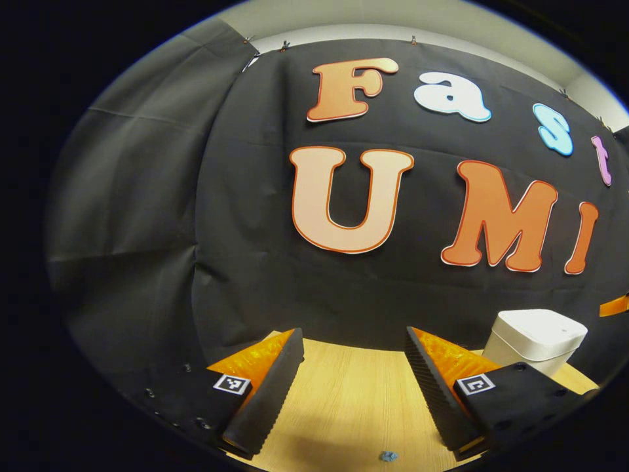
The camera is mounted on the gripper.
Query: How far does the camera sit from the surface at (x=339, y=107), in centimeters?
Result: 53.0
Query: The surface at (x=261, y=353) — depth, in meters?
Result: 0.107
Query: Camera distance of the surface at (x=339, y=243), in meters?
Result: 0.569
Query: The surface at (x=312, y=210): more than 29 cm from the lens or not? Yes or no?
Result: Yes.
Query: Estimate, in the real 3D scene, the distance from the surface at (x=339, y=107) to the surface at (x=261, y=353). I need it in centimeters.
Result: 68.1
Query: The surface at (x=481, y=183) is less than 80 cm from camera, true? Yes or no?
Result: Yes.
